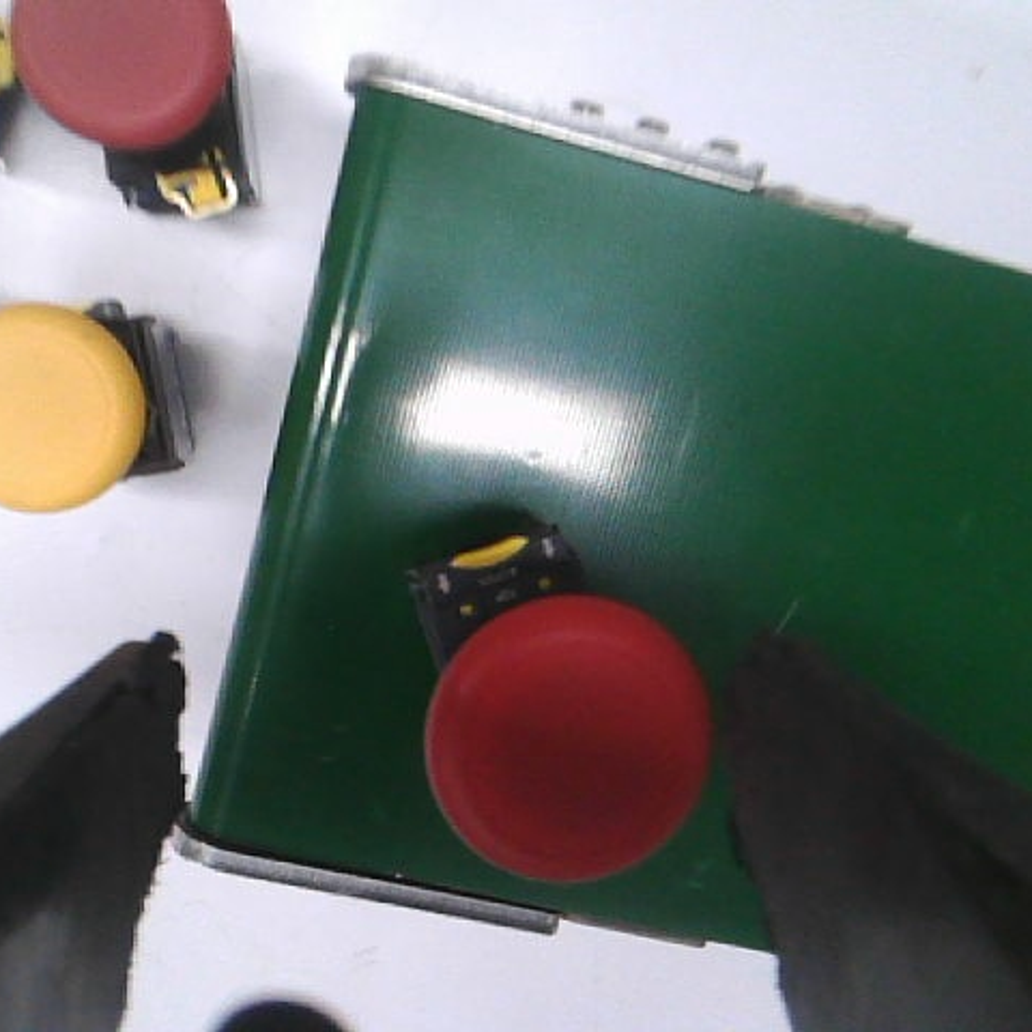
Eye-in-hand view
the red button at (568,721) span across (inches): 1.7
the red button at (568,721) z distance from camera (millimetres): 158
